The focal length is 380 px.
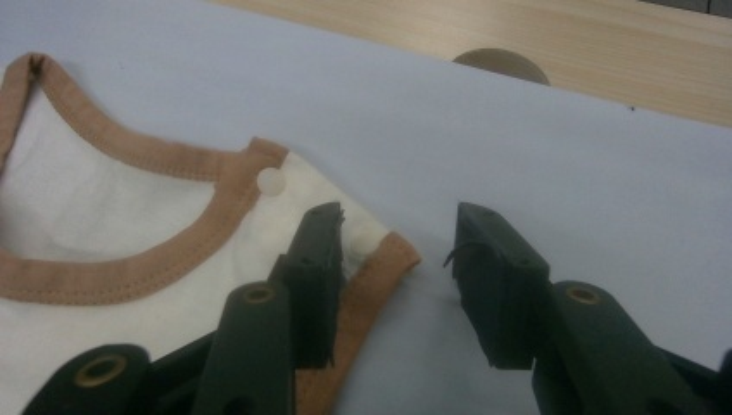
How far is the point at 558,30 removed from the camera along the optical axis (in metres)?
0.190

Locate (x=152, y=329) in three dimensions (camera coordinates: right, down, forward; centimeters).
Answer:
(-6.2, 3.6, 10.9)

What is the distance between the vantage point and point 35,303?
113 millimetres

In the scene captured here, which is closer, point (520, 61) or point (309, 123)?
point (309, 123)

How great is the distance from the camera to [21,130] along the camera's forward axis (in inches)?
5.62

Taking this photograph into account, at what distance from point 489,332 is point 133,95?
156 mm

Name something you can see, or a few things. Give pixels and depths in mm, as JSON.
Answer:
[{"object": "white snap", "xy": [270, 182], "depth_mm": 127}]

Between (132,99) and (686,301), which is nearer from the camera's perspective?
(686,301)

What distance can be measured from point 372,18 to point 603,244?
0.154 m

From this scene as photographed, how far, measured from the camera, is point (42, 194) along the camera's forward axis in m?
0.130

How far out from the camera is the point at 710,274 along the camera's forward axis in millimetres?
113

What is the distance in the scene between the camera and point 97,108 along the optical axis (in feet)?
0.474

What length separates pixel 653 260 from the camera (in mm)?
116

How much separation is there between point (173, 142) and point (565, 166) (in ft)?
0.461

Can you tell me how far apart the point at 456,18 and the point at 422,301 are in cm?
15.5

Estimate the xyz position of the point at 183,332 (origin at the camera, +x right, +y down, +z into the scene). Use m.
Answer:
(-0.052, 0.036, 0.108)

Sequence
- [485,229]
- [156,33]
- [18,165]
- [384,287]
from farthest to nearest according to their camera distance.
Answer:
[156,33] > [18,165] > [384,287] > [485,229]

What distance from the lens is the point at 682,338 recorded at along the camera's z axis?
0.106 m
